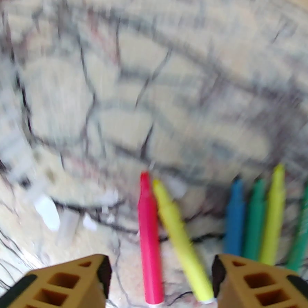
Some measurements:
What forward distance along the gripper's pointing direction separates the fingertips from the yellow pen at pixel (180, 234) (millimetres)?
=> 61
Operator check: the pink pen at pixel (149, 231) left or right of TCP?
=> left
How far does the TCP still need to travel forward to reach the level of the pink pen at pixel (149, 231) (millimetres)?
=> 63
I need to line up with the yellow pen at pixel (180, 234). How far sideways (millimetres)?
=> 12 right
